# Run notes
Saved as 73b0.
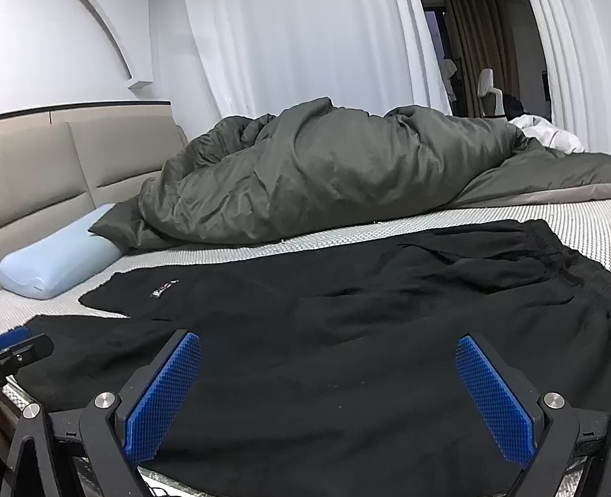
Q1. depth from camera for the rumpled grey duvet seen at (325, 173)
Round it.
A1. Roughly 69 centimetres

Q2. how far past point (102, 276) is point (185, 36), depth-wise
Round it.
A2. Roughly 103 centimetres

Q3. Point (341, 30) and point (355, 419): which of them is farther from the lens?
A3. Point (341, 30)

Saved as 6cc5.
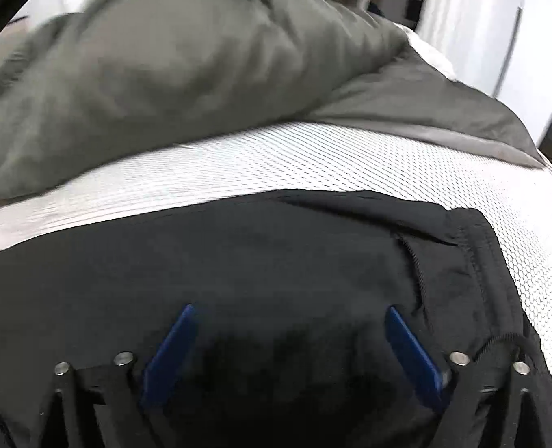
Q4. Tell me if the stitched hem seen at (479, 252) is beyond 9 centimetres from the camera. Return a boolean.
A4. True

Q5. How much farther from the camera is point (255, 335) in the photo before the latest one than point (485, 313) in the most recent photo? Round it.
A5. 15 centimetres

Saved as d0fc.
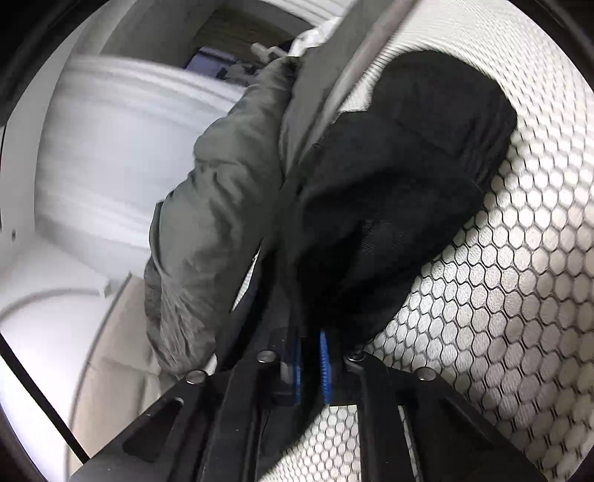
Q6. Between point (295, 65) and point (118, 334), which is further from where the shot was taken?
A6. Point (118, 334)

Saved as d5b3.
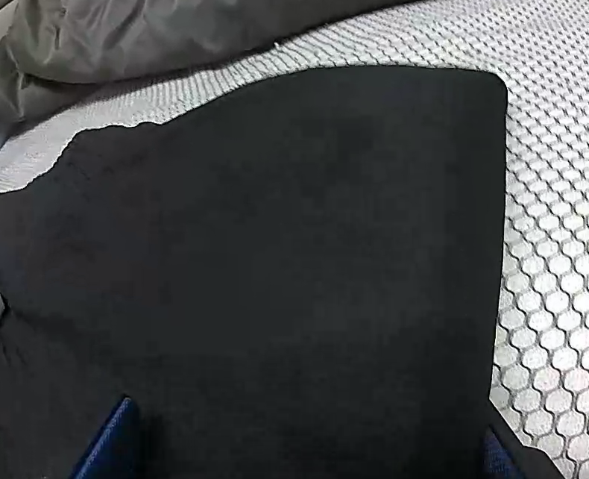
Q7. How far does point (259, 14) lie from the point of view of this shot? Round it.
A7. Roughly 44 centimetres

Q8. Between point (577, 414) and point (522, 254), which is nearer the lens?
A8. Point (577, 414)

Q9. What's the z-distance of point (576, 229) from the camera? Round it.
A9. Roughly 17 centimetres

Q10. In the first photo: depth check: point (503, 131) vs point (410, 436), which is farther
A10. Point (503, 131)

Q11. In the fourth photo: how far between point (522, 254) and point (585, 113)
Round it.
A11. Roughly 11 centimetres

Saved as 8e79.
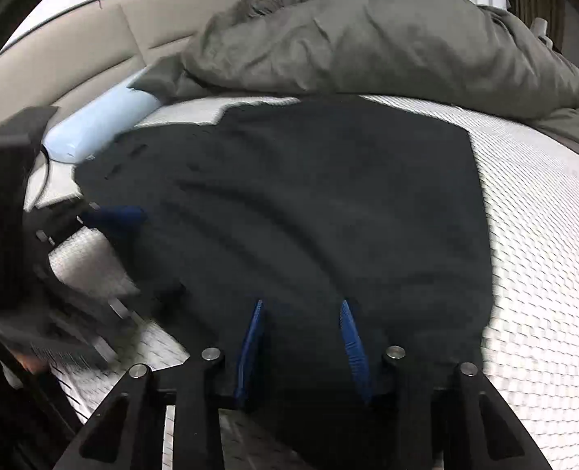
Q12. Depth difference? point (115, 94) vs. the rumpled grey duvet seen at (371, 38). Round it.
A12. Roughly 23 centimetres

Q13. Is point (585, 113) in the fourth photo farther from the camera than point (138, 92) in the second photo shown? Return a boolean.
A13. False

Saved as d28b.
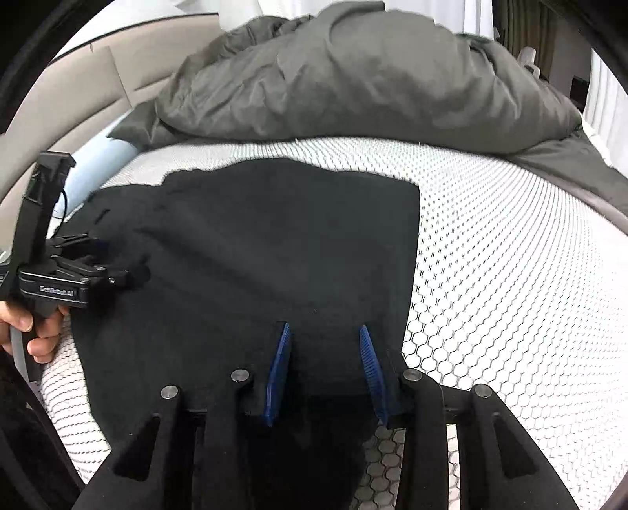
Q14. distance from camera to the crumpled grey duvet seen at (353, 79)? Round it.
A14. Roughly 31 centimetres

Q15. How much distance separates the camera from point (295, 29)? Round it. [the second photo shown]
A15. Roughly 26 centimetres

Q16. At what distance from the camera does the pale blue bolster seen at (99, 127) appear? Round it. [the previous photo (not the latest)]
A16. Roughly 50 centimetres

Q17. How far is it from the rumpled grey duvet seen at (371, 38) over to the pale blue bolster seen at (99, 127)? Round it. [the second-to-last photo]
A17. Roughly 70 centimetres

